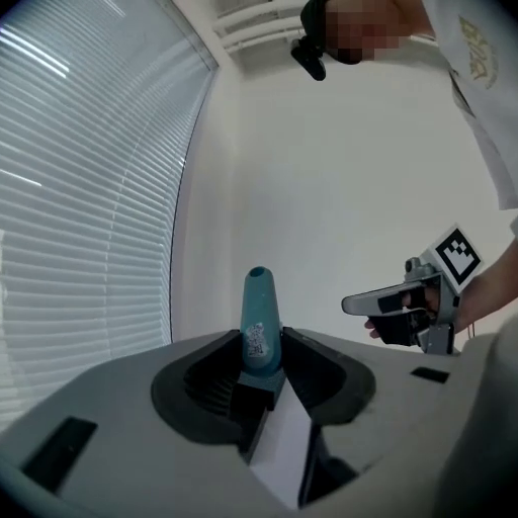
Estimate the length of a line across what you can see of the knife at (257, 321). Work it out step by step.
Actual size ≈ 2.8 cm
Opposite edges: (240, 322), (279, 321)
Size in the image = √((279 - 240)² + (322 - 321)²) = 39 px
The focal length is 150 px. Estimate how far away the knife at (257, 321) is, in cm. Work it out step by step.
Distance from the camera = focal length × actual size / size in the image = 150 × 2.8 / 39 = 10.8 cm
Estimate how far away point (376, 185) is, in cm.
48.0
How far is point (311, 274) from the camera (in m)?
0.523
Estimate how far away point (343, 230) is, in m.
0.505
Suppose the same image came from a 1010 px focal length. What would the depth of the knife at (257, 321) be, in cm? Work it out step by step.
Distance from the camera = focal length × actual size / size in the image = 1010 × 2.8 / 39 = 72.5 cm
